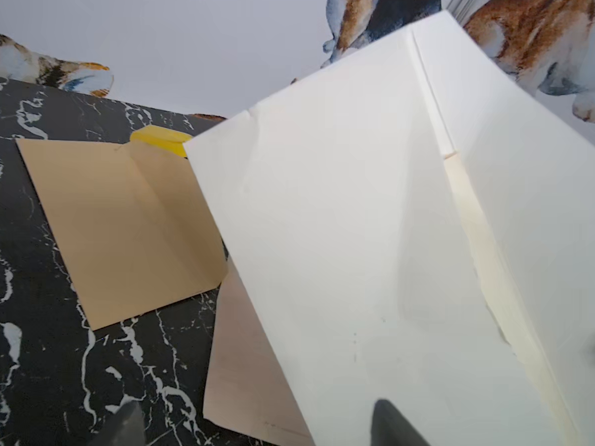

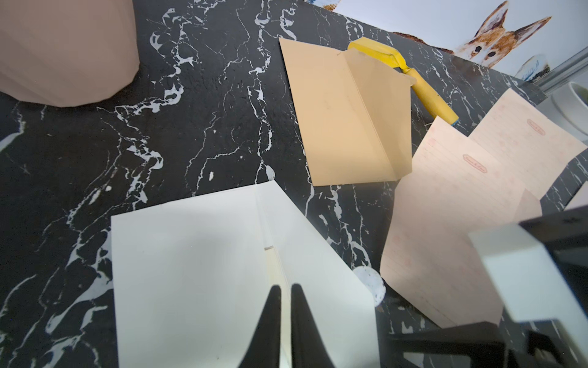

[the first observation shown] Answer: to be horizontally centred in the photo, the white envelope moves left.
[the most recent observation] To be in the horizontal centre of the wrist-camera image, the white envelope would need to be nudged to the right.
